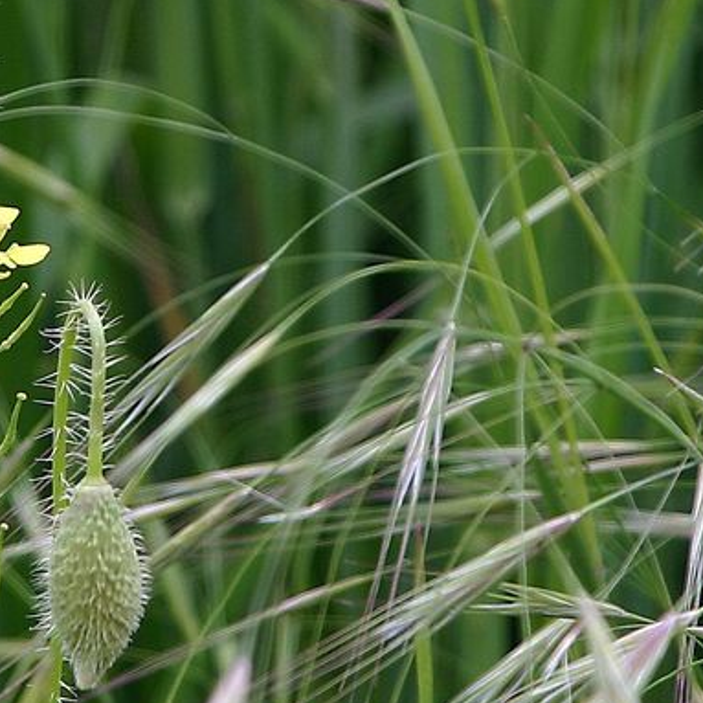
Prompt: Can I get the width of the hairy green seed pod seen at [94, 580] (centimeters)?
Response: 1.1 centimeters

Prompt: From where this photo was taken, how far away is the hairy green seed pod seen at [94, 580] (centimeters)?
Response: 33.5 centimeters

